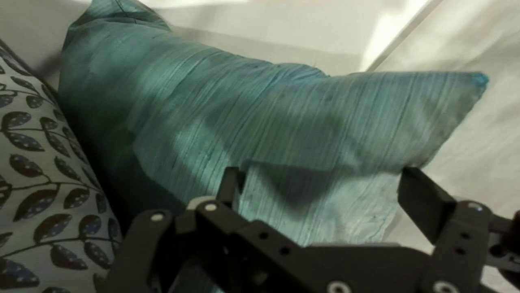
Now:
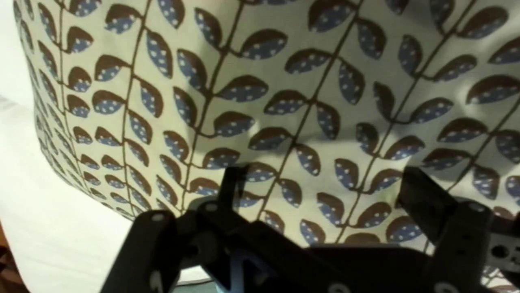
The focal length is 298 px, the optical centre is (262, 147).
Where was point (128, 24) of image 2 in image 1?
out of view
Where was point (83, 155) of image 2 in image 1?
out of view
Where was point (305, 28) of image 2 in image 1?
out of view
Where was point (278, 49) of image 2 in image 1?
out of view
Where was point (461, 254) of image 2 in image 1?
on the gripper
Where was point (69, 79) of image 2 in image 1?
out of view
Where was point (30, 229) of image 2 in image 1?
out of view
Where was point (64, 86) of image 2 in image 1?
out of view
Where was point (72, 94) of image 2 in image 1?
out of view
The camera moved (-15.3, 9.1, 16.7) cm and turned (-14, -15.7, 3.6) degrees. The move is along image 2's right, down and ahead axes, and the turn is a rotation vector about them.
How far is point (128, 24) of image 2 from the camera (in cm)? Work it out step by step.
In image 1: out of view, so can't triangulate
Estimated depth ≈ 13.7 cm
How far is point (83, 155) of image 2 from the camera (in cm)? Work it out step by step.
In image 1: out of view, so can't triangulate
Estimated depth ≈ 19.9 cm
